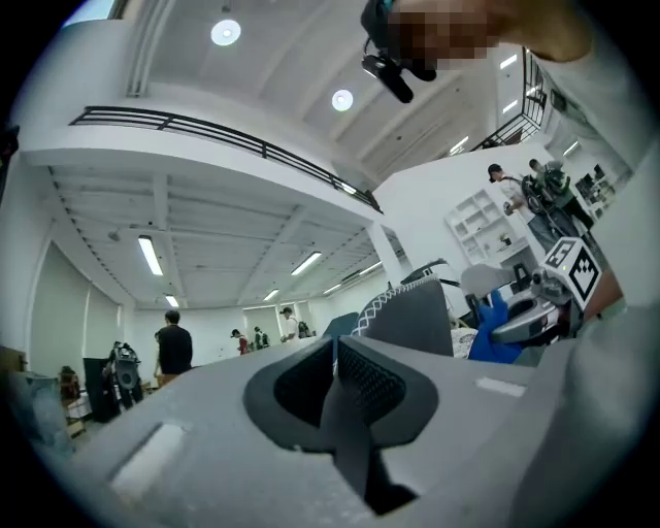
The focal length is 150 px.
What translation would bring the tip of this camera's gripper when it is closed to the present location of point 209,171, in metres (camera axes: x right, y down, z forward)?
(-1.201, -0.933, 1.051)

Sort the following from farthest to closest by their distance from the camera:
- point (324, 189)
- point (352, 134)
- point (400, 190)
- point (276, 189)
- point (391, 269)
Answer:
point (352, 134) > point (400, 190) > point (391, 269) > point (324, 189) > point (276, 189)

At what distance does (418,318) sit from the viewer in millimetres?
175

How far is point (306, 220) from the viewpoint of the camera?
275.1 cm

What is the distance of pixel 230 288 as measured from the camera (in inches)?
164.87

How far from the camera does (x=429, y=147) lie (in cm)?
526.3

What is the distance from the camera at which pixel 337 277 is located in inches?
235.65

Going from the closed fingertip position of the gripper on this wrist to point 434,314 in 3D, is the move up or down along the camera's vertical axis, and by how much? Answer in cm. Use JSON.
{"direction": "down", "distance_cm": 3.2}

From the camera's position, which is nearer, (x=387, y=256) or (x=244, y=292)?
(x=387, y=256)

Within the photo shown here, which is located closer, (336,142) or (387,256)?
(387,256)

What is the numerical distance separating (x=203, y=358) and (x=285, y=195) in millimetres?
5575

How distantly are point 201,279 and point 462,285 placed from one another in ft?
16.035

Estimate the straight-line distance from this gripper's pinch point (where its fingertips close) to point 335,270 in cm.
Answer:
544.7

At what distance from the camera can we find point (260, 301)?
559.2 cm

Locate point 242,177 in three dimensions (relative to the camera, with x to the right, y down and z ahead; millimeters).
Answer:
(-929, -874, 1378)

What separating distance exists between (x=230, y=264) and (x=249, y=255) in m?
0.553

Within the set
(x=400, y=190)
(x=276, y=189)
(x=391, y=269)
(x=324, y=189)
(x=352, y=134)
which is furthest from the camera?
(x=352, y=134)

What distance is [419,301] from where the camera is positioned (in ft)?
0.625

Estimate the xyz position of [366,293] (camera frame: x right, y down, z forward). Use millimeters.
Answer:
(1337, 1237, 5882)

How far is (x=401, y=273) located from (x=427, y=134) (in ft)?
20.607

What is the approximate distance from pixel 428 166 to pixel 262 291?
6.192m

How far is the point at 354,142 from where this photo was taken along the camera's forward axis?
15.298 ft

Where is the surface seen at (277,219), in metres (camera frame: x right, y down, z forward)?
(-0.904, -0.710, 2.469)

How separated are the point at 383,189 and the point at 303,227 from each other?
2.587 m

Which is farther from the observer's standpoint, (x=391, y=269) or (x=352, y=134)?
(x=352, y=134)

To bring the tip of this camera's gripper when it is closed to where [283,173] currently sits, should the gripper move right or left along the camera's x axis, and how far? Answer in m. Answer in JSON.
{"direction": "left", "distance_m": 0.625}

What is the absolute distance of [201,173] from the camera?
1132mm
